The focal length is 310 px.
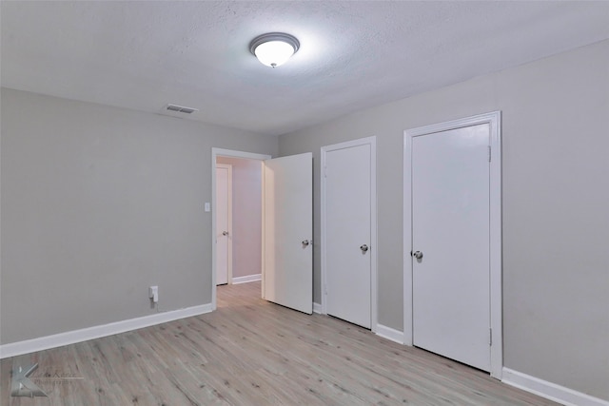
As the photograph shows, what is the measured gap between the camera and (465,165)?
8.88ft

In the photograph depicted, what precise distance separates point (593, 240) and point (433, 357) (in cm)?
158

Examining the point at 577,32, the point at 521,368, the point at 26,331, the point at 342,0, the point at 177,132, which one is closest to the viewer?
the point at 342,0

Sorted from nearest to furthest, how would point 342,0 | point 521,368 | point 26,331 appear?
point 342,0
point 521,368
point 26,331

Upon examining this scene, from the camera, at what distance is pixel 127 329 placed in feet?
11.5

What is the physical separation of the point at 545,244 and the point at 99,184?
4135mm

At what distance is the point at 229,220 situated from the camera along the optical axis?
5.75 meters

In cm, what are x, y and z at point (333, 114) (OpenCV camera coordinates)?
(35, -106, 375)

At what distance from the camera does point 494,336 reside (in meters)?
2.50

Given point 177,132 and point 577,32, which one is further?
point 177,132

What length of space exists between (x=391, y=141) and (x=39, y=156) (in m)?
3.49

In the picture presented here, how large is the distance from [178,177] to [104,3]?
7.91 feet

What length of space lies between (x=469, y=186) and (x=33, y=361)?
4102mm

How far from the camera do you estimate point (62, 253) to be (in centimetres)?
314

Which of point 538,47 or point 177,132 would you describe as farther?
point 177,132

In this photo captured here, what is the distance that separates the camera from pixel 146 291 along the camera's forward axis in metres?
3.65

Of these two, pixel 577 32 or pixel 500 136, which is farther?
pixel 500 136

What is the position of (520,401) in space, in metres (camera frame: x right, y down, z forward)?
(1.50, 1.39, 2.18)

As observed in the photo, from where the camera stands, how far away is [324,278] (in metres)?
4.03

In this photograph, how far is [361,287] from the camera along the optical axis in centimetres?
356

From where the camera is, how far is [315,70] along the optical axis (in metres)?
2.52

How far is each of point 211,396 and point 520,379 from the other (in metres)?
2.30

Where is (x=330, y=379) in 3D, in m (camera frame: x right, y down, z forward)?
(0.21, 1.40, 2.48)
